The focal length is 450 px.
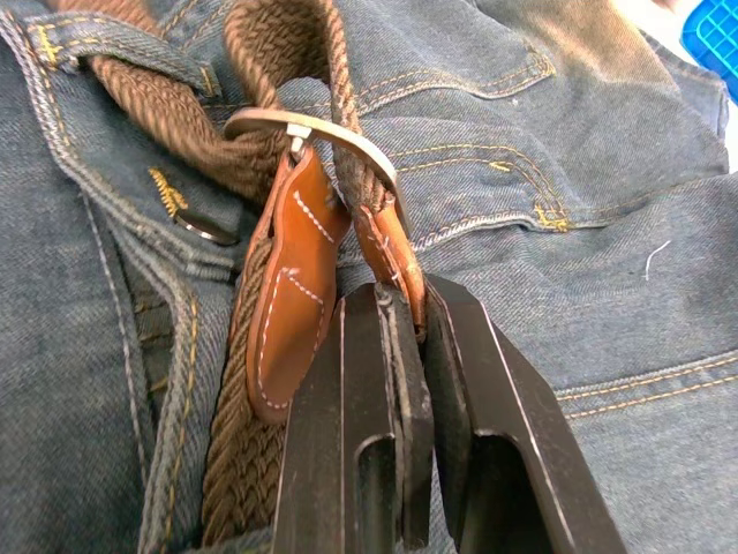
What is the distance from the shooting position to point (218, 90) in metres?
0.137

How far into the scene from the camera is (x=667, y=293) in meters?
0.152

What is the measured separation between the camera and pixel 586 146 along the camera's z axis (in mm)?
203

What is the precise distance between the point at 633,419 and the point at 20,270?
160 mm

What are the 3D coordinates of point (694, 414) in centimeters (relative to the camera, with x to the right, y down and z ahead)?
(9.7, 4.2, 13.2)

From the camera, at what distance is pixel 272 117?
0.289 feet

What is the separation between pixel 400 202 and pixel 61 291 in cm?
7.7

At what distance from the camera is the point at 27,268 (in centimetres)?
9.9

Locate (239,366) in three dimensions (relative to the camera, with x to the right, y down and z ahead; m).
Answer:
(-0.023, 0.017, 0.081)

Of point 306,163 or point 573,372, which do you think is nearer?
point 306,163

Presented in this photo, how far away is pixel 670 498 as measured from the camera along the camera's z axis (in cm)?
12.0

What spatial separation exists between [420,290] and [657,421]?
9.6 centimetres

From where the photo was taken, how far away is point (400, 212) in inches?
3.54

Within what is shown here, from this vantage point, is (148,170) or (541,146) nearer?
(148,170)

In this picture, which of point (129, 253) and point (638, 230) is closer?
point (129, 253)

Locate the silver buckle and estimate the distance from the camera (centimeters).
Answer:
(310,124), 8.6 centimeters

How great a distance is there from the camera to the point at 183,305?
3.49 inches

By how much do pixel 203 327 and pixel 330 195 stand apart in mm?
37
